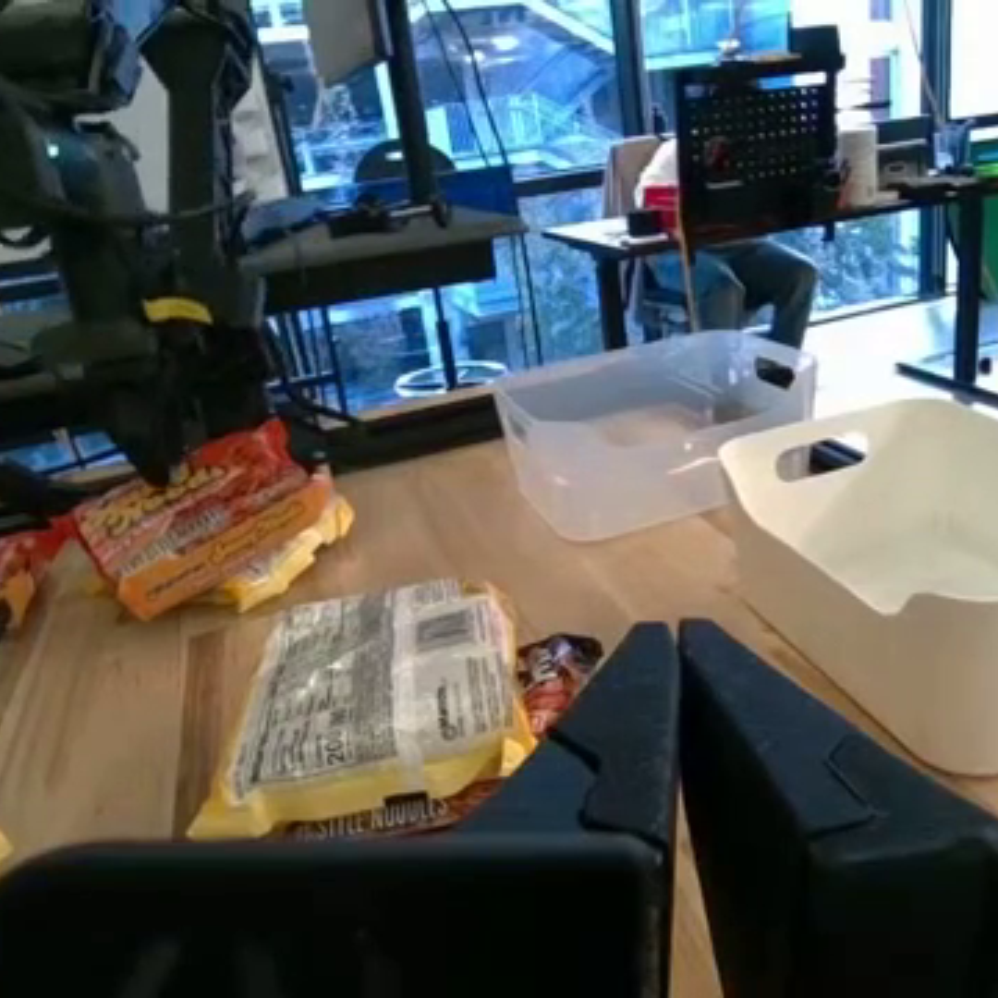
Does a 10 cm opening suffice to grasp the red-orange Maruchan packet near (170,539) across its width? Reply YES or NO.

YES

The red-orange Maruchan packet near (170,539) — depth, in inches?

20.4

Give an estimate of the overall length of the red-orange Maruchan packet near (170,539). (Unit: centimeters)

12.5

